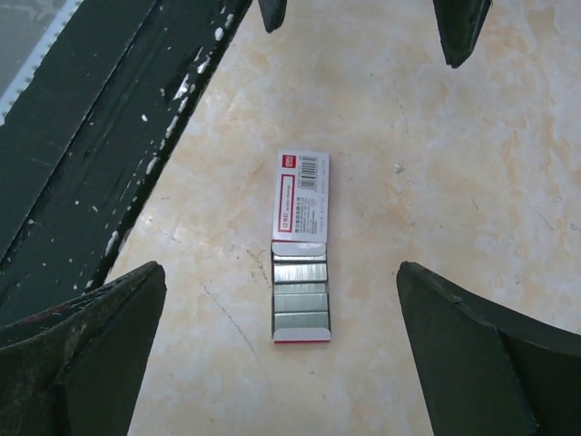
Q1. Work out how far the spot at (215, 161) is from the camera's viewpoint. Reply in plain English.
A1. Close to 29.9 cm.

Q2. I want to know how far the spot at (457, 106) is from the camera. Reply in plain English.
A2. It's 32.1 cm away.

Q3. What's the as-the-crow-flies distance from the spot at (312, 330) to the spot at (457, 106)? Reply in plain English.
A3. I get 21.5 cm.

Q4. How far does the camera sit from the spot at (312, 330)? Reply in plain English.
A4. I'd say 26.2 cm.

